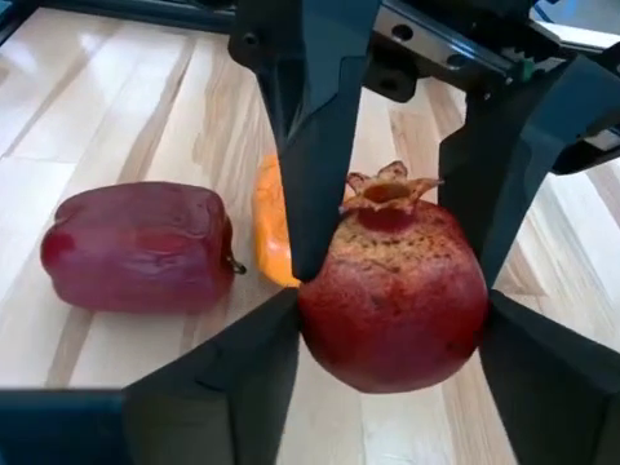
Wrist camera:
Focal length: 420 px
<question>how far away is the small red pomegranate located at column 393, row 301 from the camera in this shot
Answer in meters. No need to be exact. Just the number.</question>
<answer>0.09</answer>
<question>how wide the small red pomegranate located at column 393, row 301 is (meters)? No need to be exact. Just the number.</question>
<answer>0.04</answer>
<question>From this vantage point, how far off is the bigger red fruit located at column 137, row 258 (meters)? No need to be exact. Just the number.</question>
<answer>0.18</answer>
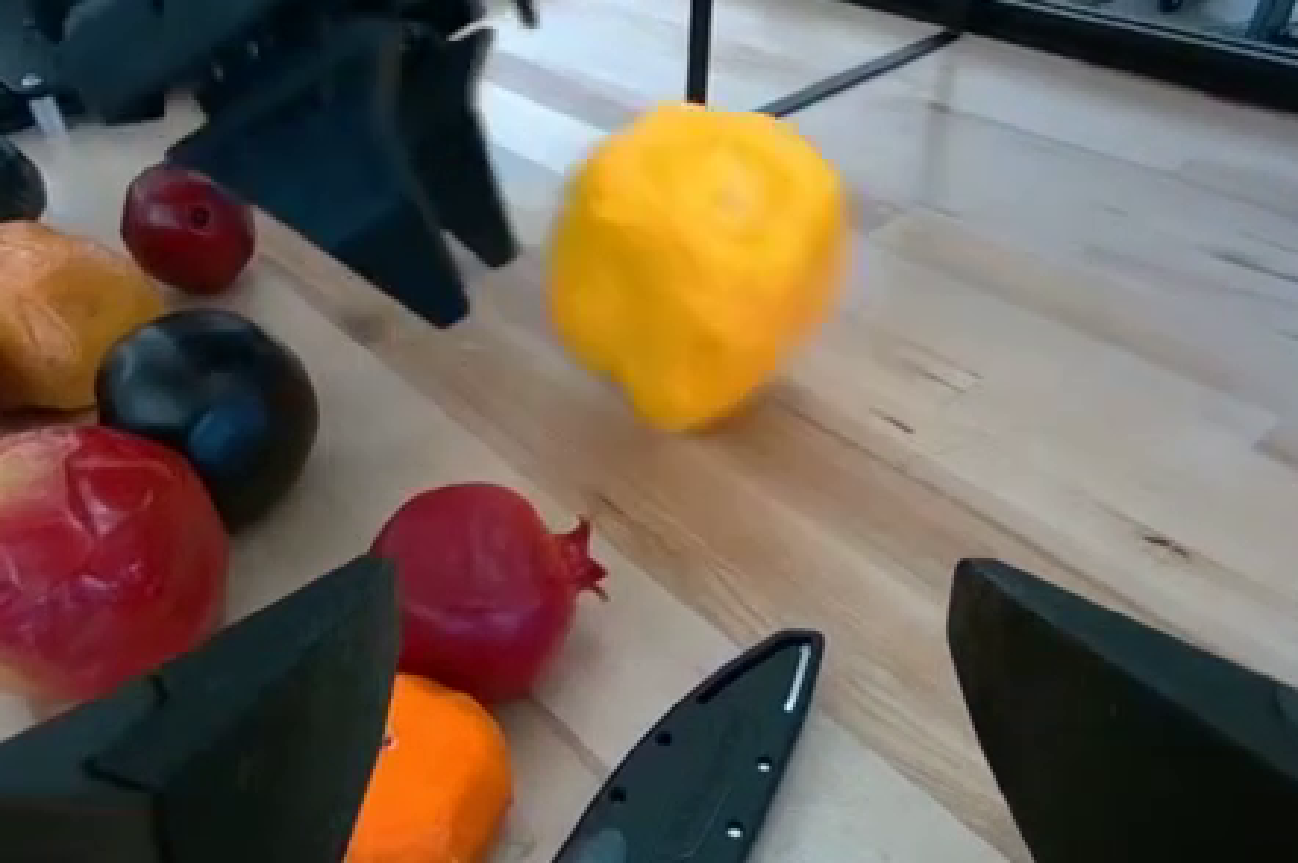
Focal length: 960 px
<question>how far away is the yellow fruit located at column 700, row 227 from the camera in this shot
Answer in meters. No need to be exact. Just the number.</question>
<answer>0.23</answer>
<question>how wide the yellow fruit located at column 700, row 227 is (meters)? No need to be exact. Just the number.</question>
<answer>0.08</answer>
